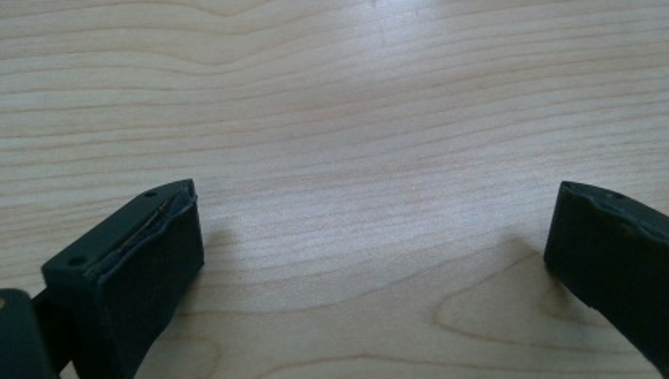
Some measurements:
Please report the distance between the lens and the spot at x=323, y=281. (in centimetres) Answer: Somewhere near 9.8 cm.
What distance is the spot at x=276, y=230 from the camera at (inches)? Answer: Approximately 4.1 in.
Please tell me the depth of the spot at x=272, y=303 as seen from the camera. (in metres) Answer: I'd estimate 0.096 m.
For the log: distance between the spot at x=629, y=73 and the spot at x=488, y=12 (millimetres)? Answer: Estimated: 54 mm.
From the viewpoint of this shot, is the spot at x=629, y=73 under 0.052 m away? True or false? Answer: False.
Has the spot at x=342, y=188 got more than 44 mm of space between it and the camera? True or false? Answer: True.
